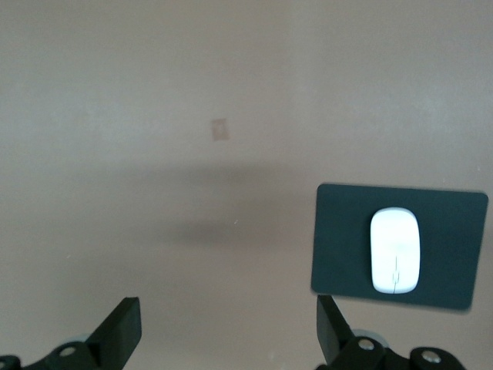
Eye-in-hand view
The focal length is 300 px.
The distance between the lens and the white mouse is 38.4 cm.
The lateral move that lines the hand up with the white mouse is 19.9 cm to the right.
